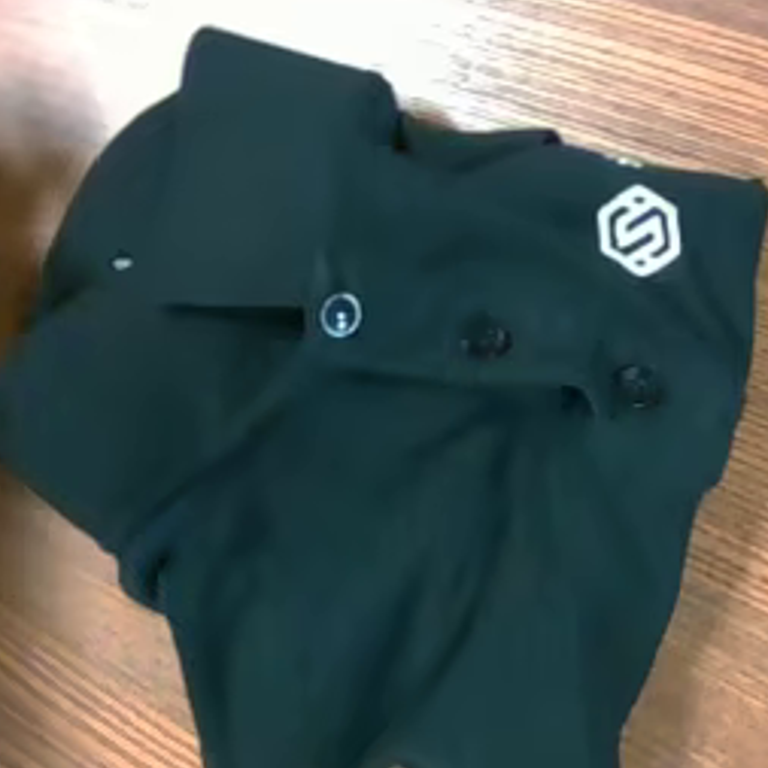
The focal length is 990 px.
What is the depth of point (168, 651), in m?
0.343
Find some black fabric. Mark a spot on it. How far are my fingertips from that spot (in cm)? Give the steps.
Where the fingertips would meet: at (474, 762), depth: about 9.5 cm
Black fabric: at (387, 499), depth: about 28.3 cm
Forward = object depth - fingertip depth = 28.3 - 9.5 = 18.8 cm
Right of the fingertips: about -2.5 cm
Down from the fingertips: about -0.7 cm
Distance = sqrt(forward^2 + right^2 + down^2) = sqrt(18.8^2 + (-2.5)^2 + (-0.7)^2) = 19.0 cm
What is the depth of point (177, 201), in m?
0.300
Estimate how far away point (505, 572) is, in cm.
27.9
